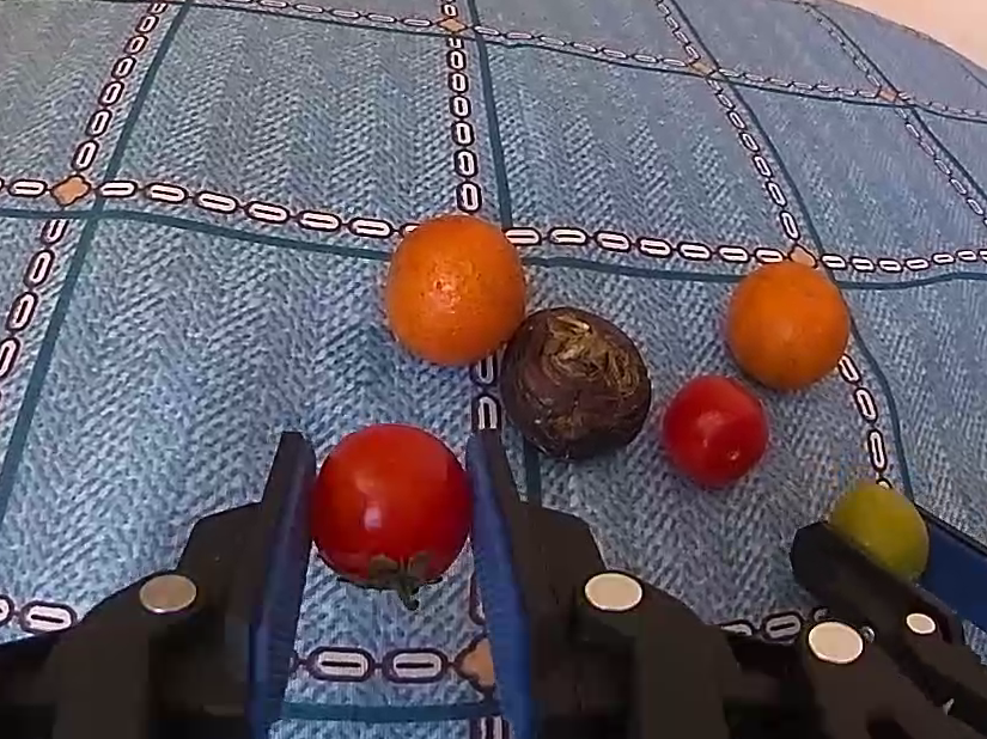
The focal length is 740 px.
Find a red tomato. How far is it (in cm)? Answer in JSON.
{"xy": [394, 493], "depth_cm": 11.0}
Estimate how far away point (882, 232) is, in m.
0.258
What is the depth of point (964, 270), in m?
0.241
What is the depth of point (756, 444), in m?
0.168
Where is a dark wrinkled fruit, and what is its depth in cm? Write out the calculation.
Position in the image: (573, 370)
Edges: (576, 309), (576, 458)
Apparent size = 458 - 309 = 149 px
True size ≈ 3.7 cm
Distance from the camera = focal length * true size / apparent size = 740 * 3.7 / 149 = 18.4 cm
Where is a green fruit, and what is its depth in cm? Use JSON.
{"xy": [878, 520], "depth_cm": 14.8}
